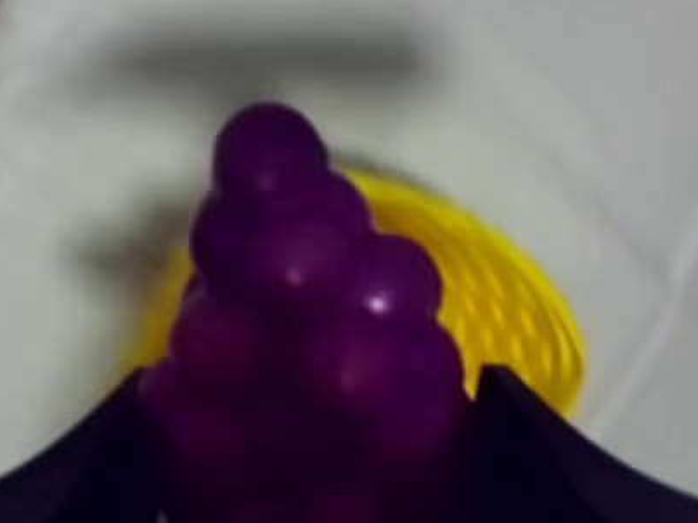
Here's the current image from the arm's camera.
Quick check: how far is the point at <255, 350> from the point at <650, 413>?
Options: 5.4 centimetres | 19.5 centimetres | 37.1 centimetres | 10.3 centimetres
37.1 centimetres
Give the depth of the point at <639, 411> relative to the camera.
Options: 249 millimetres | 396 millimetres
396 millimetres
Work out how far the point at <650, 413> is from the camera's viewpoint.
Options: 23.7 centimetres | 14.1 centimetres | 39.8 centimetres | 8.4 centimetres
39.8 centimetres
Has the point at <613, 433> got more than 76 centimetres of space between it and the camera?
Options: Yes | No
No
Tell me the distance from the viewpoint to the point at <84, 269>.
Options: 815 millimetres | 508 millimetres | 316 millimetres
316 millimetres
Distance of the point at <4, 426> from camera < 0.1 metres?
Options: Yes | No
No
